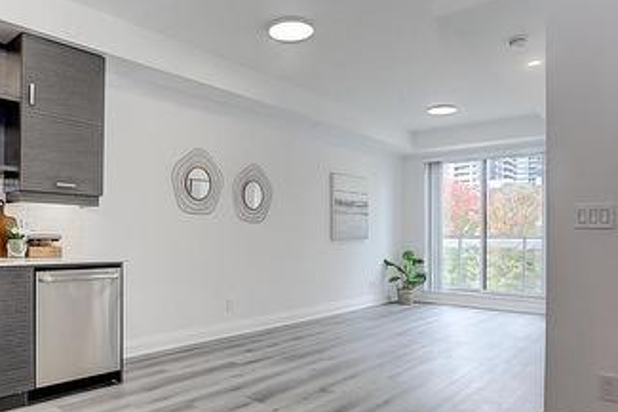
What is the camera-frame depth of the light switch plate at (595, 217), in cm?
242.2
